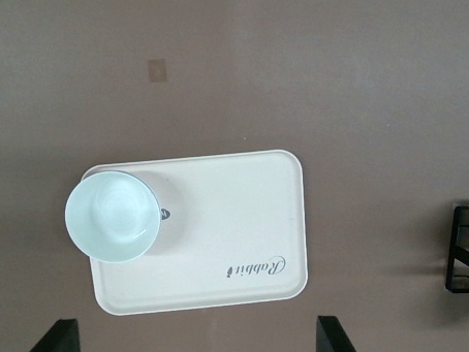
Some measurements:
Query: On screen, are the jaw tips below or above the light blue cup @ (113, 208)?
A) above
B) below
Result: B
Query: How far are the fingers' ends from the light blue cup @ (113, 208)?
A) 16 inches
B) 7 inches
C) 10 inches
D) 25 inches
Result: A
